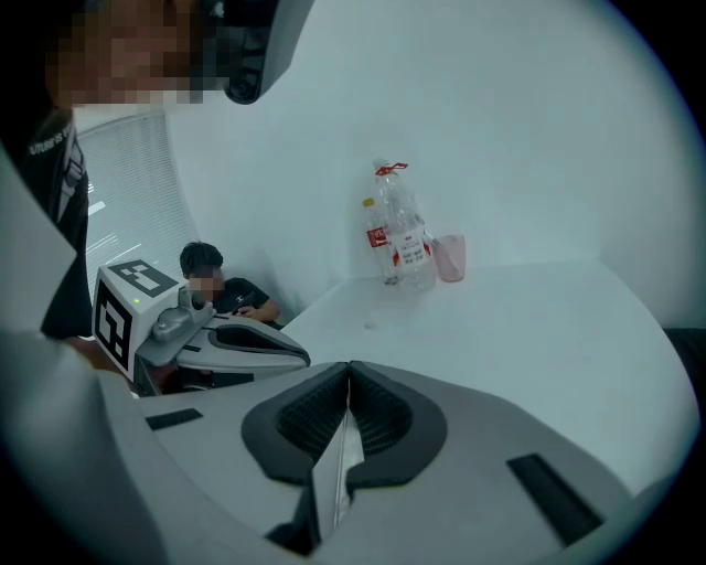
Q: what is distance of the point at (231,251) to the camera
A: 100.6cm.
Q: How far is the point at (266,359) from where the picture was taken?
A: 11.5cm.
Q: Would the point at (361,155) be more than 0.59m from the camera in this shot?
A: Nope.
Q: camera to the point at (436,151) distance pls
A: 31.3cm.
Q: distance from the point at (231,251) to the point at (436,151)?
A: 125.7cm.
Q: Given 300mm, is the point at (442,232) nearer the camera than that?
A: Nope.
